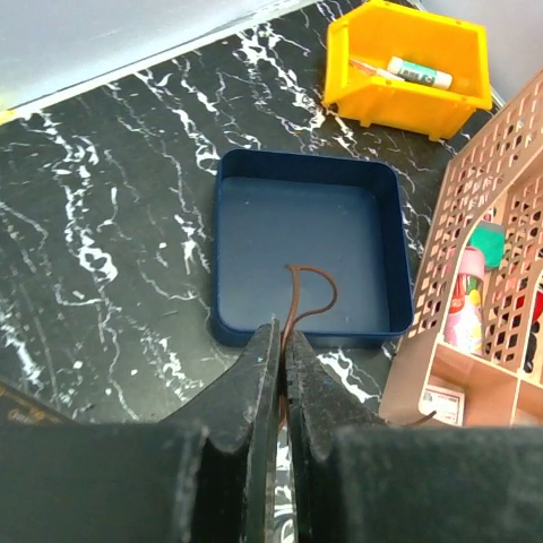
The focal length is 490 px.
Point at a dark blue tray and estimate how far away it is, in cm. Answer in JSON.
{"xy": [306, 208], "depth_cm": 53.1}
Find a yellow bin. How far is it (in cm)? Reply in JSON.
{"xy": [386, 31], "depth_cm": 58.3}
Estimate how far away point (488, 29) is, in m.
0.66
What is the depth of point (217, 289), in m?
0.47
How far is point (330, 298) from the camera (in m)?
0.50
